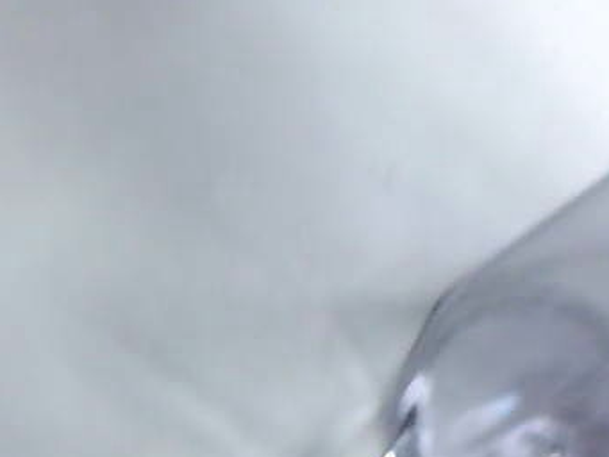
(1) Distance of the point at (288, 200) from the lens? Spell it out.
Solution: fourteen centimetres
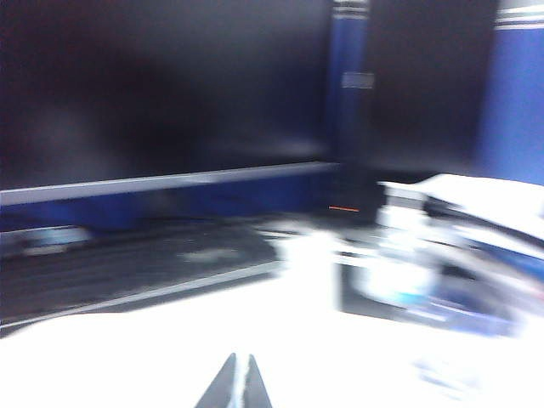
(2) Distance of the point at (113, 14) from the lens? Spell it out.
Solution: forty-five centimetres
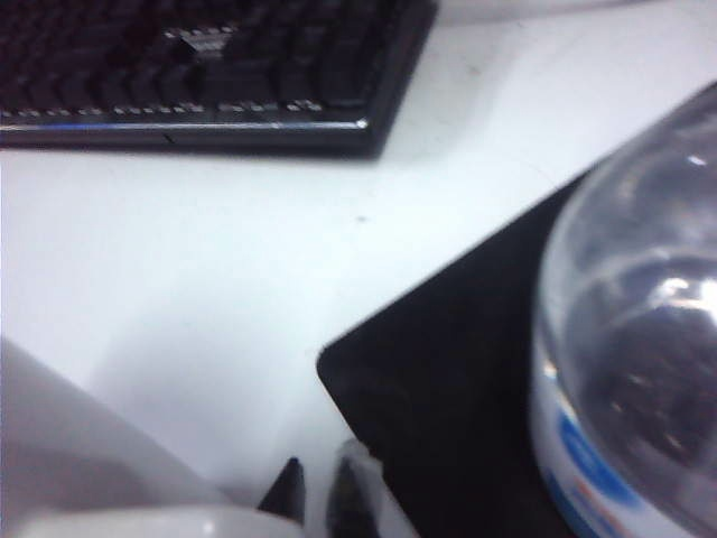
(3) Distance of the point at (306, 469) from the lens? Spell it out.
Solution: sixteen centimetres
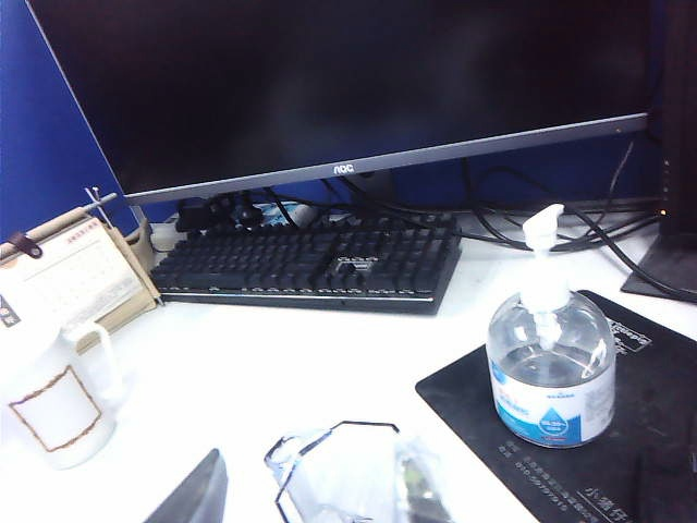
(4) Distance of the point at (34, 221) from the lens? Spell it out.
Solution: seventy-nine centimetres
